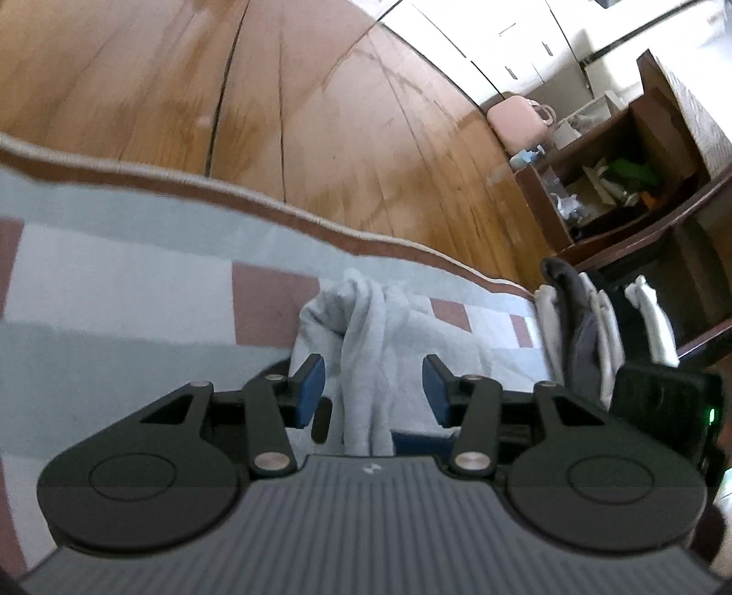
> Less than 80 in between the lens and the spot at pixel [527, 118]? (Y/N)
Y
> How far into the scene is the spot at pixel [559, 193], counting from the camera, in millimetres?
It's roughly 1081 mm from the lens.
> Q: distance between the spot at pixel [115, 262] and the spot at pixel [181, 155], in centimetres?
My estimate is 10.6 cm.
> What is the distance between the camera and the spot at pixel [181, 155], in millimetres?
Roughly 204 mm from the viewpoint.
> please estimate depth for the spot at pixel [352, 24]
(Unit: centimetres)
It's 67.3 cm away.
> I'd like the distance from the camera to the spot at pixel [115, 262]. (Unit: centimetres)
That's 13.7 cm.
